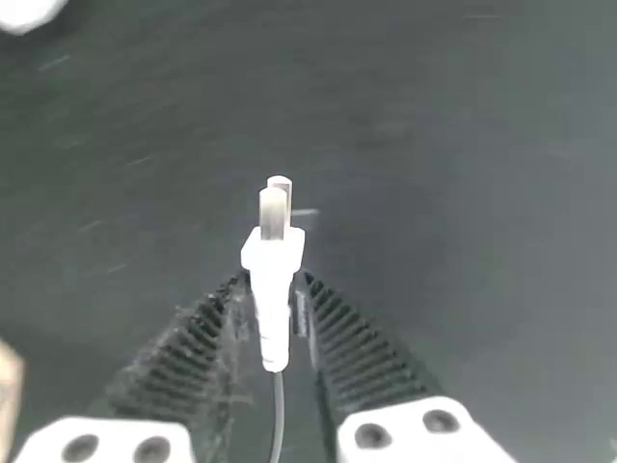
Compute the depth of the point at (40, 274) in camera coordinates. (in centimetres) 19.3 cm
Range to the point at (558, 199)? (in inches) 12.1 in
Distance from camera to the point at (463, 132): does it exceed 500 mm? no
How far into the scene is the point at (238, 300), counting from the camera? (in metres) 0.114 m
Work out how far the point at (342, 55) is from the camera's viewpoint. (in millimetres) 220 mm
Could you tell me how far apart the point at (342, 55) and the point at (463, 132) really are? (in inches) 3.6 in
